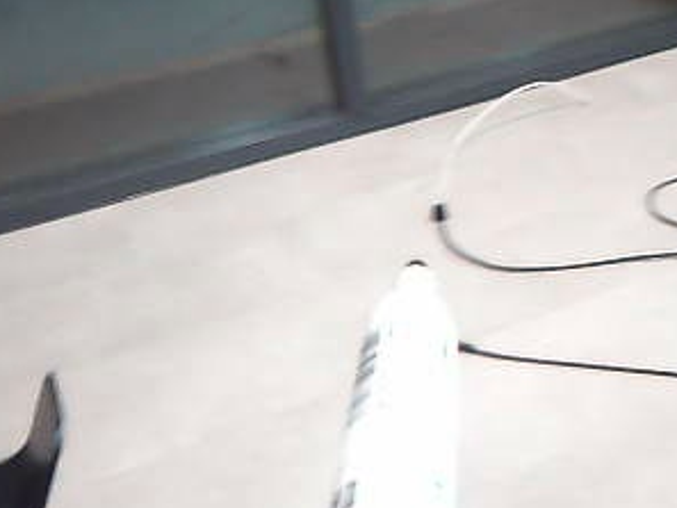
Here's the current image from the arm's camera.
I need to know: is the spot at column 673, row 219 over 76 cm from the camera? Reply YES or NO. YES
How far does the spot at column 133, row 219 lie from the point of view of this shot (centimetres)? Roughly 220 cm
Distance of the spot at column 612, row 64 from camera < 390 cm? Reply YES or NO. YES
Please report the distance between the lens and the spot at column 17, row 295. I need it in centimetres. Roughly 199 cm
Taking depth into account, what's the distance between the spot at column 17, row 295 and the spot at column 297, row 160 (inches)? Roughly 27 in
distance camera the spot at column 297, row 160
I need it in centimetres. Roughly 236 cm
